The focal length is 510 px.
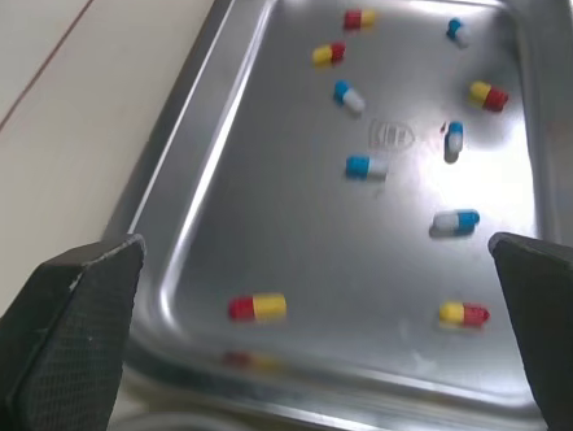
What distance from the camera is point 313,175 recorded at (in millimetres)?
248

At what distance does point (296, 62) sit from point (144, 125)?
3.74 inches

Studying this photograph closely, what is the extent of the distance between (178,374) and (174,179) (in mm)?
94

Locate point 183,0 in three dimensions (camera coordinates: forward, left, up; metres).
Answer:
(0.326, 0.067, 0.140)

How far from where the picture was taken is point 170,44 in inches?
11.85

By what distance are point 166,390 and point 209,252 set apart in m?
0.068

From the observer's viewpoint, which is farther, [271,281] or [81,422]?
[271,281]

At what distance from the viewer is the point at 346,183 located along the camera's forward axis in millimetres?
246

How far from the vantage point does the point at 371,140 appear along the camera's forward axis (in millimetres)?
260

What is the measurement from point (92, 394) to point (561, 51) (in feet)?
0.952

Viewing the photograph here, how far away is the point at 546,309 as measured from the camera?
82mm

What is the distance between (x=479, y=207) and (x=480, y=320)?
0.186ft

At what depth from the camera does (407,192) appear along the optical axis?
0.242 metres

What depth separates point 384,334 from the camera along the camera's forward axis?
0.203 m

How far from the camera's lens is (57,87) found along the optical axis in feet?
0.928

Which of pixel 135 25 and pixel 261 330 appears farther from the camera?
pixel 135 25

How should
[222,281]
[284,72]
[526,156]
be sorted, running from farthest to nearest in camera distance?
[284,72], [526,156], [222,281]

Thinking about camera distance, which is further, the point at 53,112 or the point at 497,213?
the point at 53,112

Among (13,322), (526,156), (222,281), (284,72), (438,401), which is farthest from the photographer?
(284,72)

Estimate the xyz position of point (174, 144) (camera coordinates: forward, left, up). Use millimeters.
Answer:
(236, 52, 33)

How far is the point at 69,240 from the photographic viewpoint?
22.5cm

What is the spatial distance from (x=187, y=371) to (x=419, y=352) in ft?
0.291

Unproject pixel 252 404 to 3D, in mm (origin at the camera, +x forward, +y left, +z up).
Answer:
(168, 11, -62)
